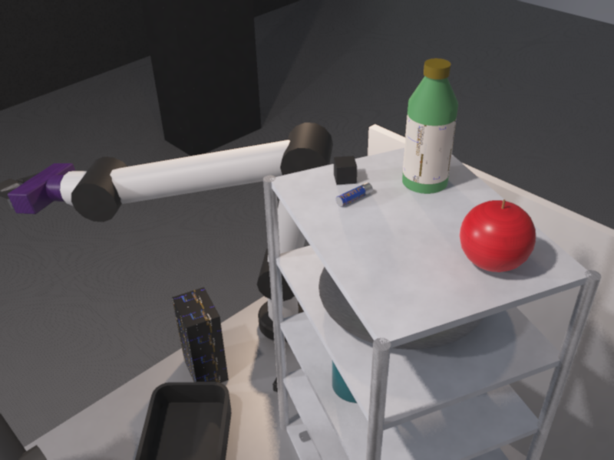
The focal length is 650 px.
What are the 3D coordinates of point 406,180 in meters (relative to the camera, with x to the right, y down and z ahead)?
(0.127, -0.063, 0.829)

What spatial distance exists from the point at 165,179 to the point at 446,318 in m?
0.630

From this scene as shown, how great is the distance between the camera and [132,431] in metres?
1.175

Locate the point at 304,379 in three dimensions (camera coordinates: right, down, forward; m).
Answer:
(-0.004, 0.250, 1.086)

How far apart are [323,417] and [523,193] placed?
58.3 cm

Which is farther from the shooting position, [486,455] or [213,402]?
[213,402]

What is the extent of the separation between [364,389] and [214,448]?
1.652 feet

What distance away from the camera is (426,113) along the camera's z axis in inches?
29.83

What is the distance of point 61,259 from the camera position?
276.4cm

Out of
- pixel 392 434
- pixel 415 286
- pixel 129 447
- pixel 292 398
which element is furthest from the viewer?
pixel 129 447

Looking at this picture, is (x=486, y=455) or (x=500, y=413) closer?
(x=500, y=413)

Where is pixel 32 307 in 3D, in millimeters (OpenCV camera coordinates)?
(-1070, 304, 2529)

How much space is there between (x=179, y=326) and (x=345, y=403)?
444 millimetres

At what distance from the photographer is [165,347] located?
234.9cm

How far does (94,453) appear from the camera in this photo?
1.140 metres

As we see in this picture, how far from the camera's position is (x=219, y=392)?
1200mm

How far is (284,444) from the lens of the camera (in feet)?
3.766

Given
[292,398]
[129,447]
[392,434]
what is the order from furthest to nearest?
[129,447] > [292,398] > [392,434]

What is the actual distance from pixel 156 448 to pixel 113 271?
5.451ft

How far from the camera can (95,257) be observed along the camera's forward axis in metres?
2.772

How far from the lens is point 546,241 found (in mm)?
741

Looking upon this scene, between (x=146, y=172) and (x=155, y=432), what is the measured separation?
1.537ft

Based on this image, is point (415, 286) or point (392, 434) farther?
point (392, 434)
